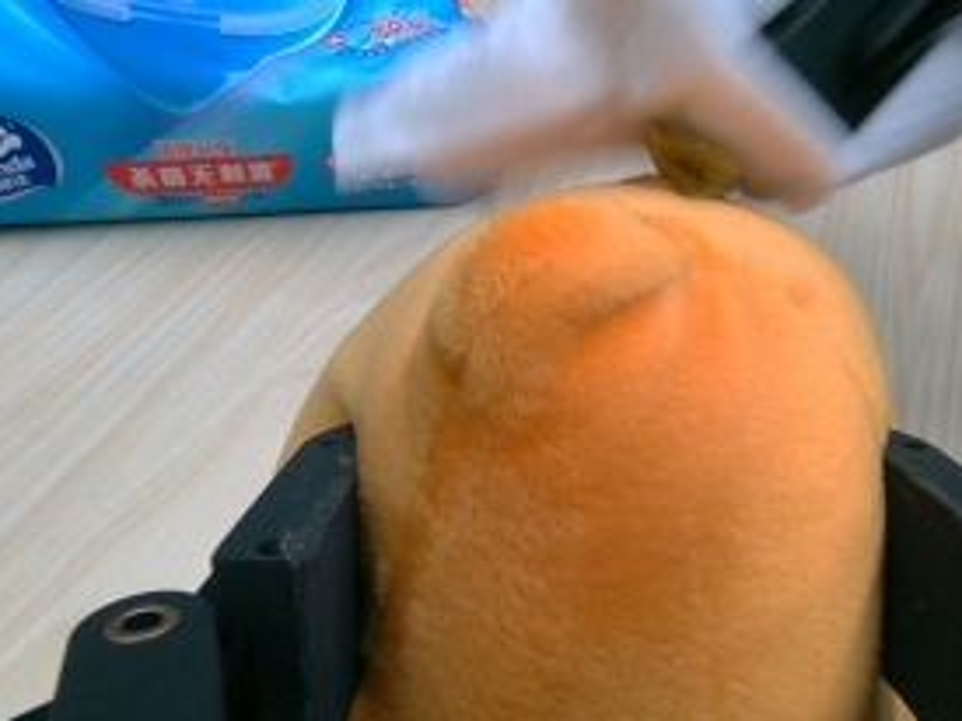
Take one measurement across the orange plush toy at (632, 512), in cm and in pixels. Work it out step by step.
True span ≈ 5.5 cm
Edges: (362, 512), (883, 512)
Span in pixels = 883 − 362 = 521 px
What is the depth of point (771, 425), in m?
0.071
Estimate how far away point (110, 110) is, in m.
0.241
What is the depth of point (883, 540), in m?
0.084
